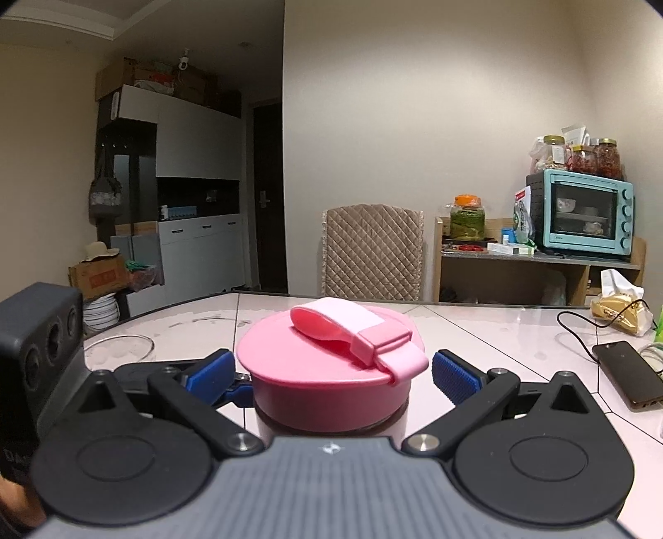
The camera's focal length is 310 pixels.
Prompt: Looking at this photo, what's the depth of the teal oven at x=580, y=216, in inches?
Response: 32.8 in

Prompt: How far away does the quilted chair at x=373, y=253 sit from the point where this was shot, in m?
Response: 1.196 m

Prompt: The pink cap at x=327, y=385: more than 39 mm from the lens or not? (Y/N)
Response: Y

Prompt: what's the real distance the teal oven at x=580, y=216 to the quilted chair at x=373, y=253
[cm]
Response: 83.4 cm

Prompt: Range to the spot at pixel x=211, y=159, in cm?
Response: 224.4 cm

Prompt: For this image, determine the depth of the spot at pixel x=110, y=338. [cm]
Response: 43.9 cm

